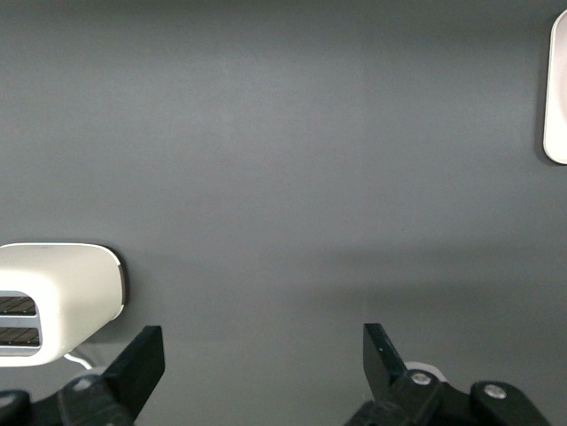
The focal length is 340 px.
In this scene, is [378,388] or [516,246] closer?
[378,388]

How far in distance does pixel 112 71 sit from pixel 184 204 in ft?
0.774

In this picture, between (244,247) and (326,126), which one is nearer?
(326,126)

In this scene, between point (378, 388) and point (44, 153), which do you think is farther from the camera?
point (44, 153)

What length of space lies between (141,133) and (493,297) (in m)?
0.626

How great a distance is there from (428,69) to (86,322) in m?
0.617

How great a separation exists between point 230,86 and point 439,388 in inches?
20.21

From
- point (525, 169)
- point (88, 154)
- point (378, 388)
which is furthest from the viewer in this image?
point (88, 154)

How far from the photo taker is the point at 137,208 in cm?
56.5

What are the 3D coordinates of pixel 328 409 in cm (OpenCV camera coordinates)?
(7.4, 33.7, 59.8)

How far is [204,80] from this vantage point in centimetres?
53.0

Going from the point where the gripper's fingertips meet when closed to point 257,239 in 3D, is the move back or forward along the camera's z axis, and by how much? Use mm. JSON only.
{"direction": "forward", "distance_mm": 397}

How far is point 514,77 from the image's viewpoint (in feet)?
1.654

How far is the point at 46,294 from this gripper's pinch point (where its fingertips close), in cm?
38.9

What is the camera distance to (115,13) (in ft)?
1.716

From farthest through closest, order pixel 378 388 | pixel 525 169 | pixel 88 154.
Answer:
1. pixel 88 154
2. pixel 525 169
3. pixel 378 388

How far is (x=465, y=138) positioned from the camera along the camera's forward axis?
520 mm

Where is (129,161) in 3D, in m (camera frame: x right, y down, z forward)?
(-0.254, -0.090, 0.554)

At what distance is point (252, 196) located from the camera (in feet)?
1.809

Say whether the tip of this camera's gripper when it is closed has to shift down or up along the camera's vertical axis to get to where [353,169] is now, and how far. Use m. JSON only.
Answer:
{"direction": "up", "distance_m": 0.135}

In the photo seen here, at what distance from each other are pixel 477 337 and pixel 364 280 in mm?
213

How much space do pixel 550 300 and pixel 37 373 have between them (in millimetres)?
896

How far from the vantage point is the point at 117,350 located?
0.605 m

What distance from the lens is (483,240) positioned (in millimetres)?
541

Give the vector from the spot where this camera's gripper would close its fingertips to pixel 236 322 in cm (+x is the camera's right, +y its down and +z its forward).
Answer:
(-7.5, 11.8, 42.0)

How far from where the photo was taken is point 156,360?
14.4 cm

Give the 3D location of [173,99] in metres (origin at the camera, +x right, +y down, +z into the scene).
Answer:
(-0.177, -0.183, 0.536)
